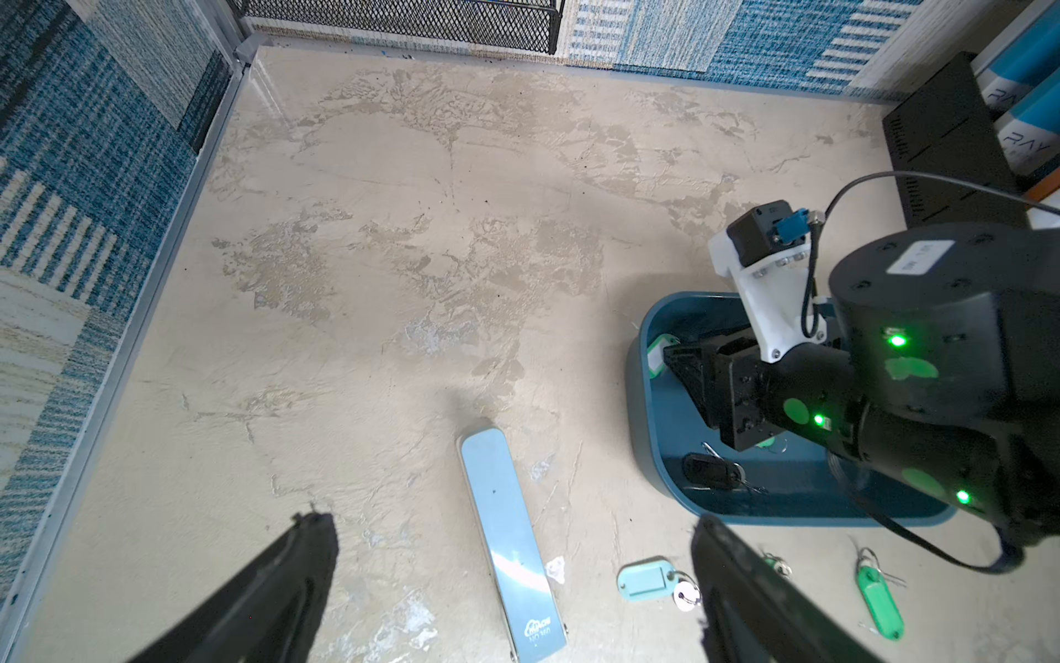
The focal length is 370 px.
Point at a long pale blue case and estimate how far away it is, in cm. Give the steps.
Location: (535, 627)
Edges: (487, 553), (535, 538)
Size in pixels = √((535 - 487)² + (553 - 538)²) = 50 px
True size ≈ 3.2 cm
Depth = focal length × true size / size in pixels = 370 × 3.2 / 50 = 23.7 cm
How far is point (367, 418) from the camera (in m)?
0.320
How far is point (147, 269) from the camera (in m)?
0.393
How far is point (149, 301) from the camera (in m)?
0.377
